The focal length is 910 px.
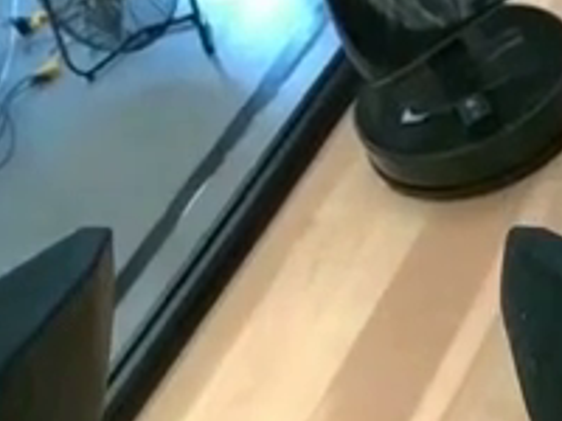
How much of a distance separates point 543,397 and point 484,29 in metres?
0.444

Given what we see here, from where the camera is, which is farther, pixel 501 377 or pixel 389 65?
pixel 501 377

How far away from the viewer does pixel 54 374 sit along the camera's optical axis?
0.085 metres

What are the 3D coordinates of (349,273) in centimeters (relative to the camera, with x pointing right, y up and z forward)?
(3.5, -3.2, 48.1)

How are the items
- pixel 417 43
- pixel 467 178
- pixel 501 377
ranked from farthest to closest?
pixel 467 178 > pixel 501 377 > pixel 417 43

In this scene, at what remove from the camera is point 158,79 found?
2.885m

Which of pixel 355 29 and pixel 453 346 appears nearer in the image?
pixel 355 29

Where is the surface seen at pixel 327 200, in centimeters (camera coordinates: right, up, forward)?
(2.6, 0.7, 53.3)

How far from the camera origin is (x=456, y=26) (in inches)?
11.68

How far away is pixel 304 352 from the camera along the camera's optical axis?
1.507 feet

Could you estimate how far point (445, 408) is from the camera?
39.9 centimetres

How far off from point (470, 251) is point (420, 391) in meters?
0.079

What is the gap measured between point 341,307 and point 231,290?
7.6 centimetres

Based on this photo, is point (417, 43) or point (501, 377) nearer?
point (417, 43)

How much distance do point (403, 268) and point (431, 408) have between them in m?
0.085

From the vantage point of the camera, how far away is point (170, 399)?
482 millimetres

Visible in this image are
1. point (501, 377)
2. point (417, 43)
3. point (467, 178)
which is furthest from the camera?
point (467, 178)

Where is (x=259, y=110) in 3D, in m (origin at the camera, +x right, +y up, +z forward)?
(-0.060, 0.272, 2.448)

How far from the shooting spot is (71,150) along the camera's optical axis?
2.820 metres

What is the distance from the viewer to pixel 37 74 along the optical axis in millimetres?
3417

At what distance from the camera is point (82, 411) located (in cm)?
9.6

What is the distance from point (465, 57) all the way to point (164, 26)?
8.687 ft

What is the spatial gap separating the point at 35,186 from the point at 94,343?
9.133ft
